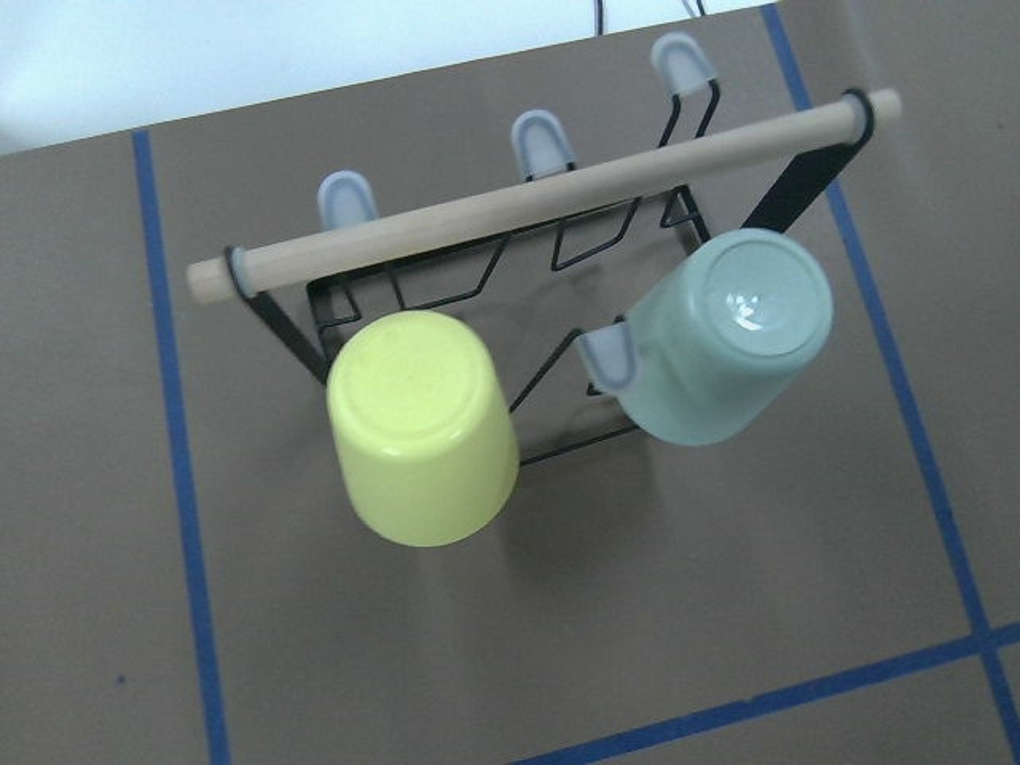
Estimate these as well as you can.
(1) 0.045 m: is the green cup at 725,359 wider than that? True or false?
Solution: True
(2) Teleop here, how wide is the yellow cup at 423,432 so I can set the jaws?
Solution: 0.063 m
(3) Compute the depth of the wooden dowel at 542,192 in camera coordinates.
Solution: 0.245 m
(4) how long is the green cup at 725,359 actually, not in the image
Solution: 0.098 m
(5) How far is the green cup at 725,359 from where the picture was taken?
Solution: 0.259 m
